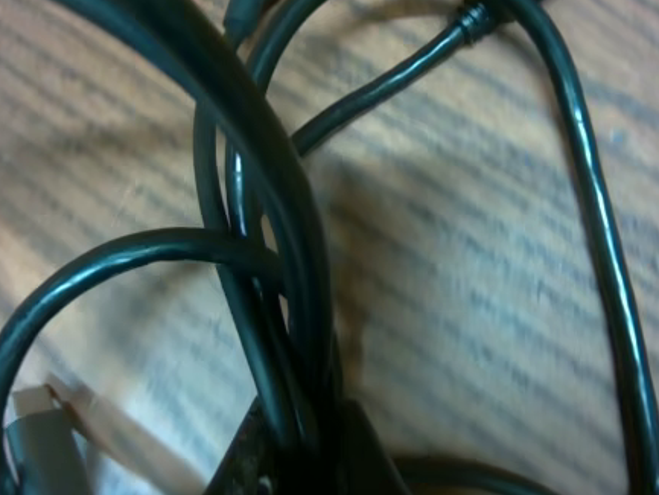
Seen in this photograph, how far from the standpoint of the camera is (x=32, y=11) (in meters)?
0.115

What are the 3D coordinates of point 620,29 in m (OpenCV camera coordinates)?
(0.062, -0.046, 0.104)

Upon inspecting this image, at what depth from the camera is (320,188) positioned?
0.350 feet

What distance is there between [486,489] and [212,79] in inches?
3.58

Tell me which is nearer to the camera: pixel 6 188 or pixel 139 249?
pixel 139 249

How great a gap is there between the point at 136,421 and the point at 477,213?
0.279 ft

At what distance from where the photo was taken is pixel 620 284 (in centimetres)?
9.9

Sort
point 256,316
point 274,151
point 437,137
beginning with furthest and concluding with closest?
1. point 437,137
2. point 256,316
3. point 274,151

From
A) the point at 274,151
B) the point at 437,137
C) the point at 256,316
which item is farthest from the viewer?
the point at 437,137

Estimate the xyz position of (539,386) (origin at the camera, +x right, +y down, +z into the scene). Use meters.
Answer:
(0.043, 0.028, 0.100)

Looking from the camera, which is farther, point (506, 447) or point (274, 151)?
point (506, 447)

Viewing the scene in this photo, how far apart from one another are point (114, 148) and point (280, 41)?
0.145ft

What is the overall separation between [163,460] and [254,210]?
0.188ft

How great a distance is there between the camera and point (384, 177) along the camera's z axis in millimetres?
106

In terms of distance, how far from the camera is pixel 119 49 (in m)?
0.112

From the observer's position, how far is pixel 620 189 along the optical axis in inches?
4.00

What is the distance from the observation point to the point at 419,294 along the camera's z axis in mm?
103

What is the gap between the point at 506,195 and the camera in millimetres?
103

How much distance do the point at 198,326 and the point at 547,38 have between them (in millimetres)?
94

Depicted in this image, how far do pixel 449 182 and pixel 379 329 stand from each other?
1.35 inches

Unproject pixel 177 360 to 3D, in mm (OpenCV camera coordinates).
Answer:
(-33, 24, 106)

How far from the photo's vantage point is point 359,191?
0.106m

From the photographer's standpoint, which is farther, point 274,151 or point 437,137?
point 437,137
